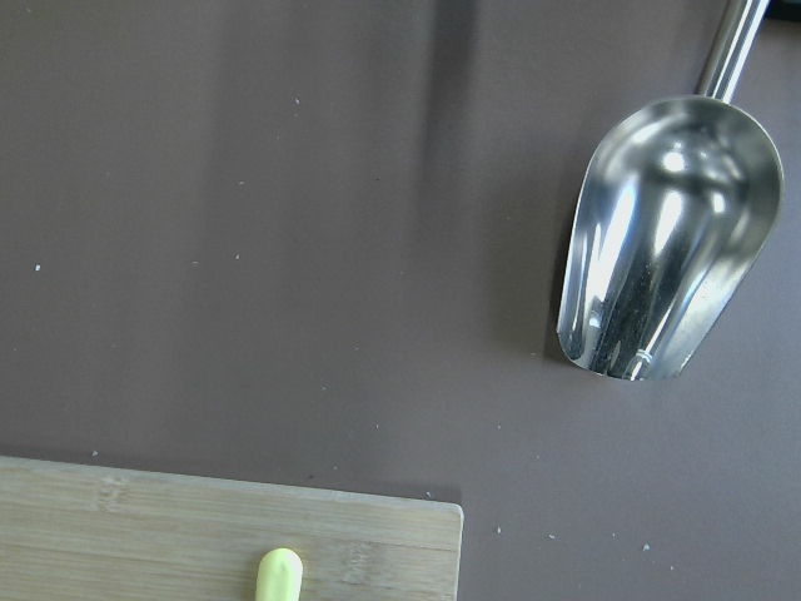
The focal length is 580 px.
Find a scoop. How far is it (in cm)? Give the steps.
Location: (665, 238)
Opposite edges: (601, 140), (766, 240)
Size in pixels = √((766 − 601)² + (240 − 140)²) = 193 px
Actual size ≈ 9.7 cm
Depth = focal length × actual size ÷ size in pixels = 580 × 9.7 ÷ 193 = 29.2 cm
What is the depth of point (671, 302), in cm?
30.3
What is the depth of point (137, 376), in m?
0.33
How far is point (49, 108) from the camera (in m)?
0.34
